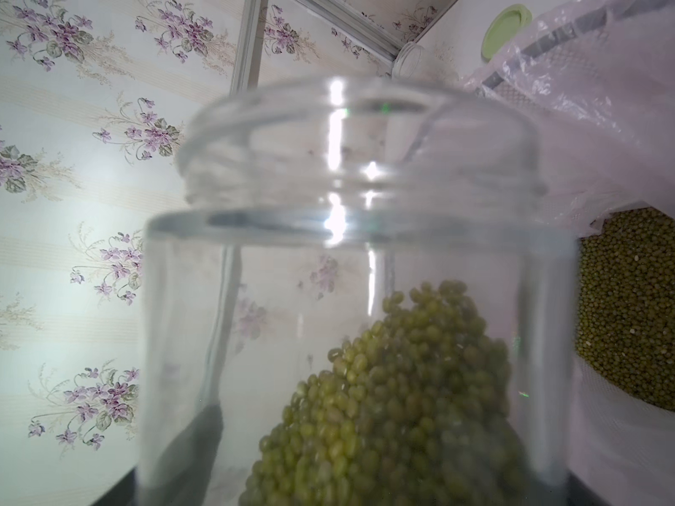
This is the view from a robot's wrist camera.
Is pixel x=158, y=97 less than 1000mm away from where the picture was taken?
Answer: Yes
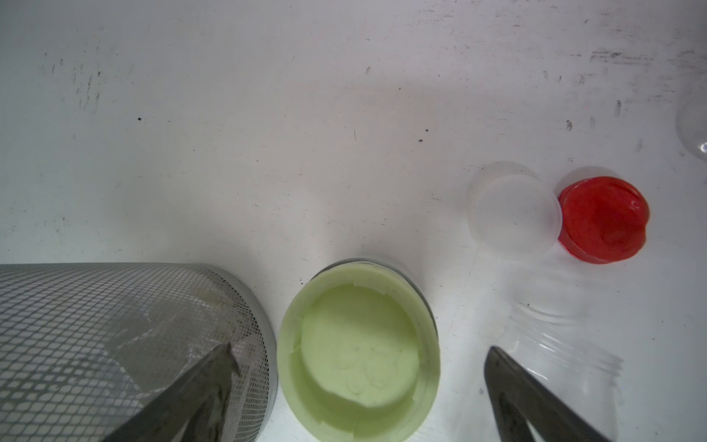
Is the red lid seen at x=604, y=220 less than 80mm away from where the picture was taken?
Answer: No
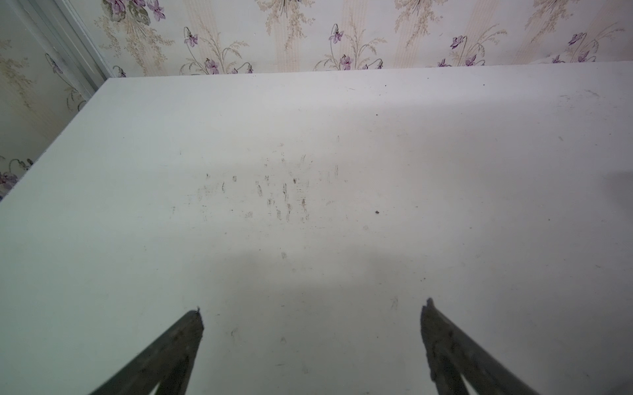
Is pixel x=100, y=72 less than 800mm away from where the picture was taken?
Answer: Yes
